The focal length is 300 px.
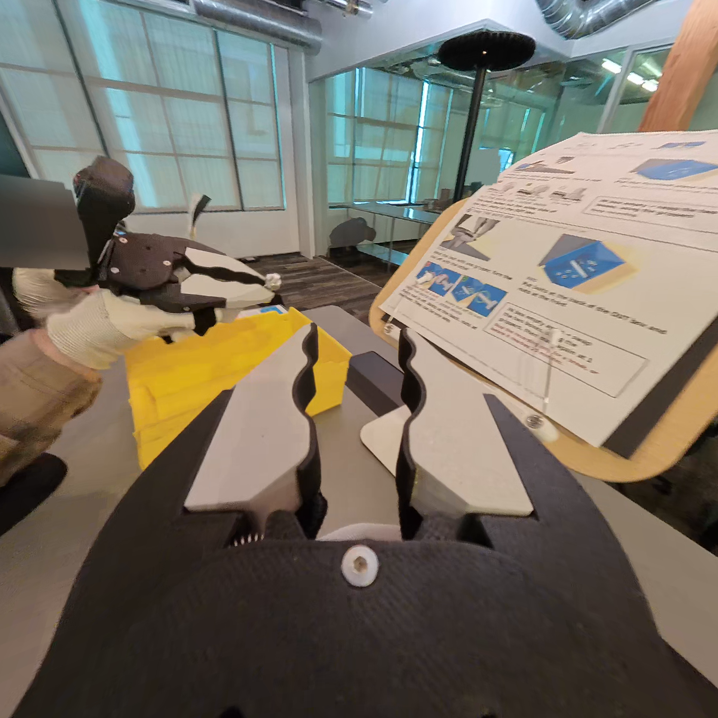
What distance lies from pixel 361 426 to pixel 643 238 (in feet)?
1.285

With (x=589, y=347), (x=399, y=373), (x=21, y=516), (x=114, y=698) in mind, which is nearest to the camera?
(x=114, y=698)

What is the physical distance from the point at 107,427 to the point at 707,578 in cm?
76.5

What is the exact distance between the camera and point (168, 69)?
12.111 ft

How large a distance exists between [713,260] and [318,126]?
220.49 inches

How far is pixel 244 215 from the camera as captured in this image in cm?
483.1

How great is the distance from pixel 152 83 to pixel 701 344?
5538 mm

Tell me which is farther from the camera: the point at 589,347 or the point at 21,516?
the point at 21,516

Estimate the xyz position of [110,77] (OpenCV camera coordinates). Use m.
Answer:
(-2.856, -3.230, 3.462)

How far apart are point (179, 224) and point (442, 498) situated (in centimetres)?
543.7

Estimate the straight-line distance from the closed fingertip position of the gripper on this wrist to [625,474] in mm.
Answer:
227

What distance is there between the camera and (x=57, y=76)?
3.246 meters

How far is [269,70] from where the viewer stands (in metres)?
4.227

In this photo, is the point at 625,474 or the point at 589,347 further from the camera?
the point at 589,347

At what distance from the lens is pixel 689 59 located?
154.8 centimetres

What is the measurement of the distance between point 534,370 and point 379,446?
0.789 feet

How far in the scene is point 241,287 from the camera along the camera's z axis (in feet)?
1.050

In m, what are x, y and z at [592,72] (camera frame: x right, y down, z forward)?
(2.219, -2.728, 2.867)

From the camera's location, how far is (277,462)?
0.071m

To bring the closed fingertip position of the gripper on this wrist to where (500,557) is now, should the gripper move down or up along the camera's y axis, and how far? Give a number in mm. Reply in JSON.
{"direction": "down", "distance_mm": 48}

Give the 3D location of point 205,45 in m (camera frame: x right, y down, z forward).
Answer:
(-1.923, -3.913, 3.764)

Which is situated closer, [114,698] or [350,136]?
[114,698]

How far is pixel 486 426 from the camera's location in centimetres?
8.2

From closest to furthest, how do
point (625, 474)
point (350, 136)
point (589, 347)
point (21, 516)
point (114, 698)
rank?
1. point (114, 698)
2. point (625, 474)
3. point (589, 347)
4. point (21, 516)
5. point (350, 136)

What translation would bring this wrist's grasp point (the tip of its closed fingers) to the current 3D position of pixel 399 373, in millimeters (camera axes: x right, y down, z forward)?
(81, 43, 459)

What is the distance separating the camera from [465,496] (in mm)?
64

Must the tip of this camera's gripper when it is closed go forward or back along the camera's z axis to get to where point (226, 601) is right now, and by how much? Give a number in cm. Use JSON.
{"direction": "back", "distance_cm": 10.7}
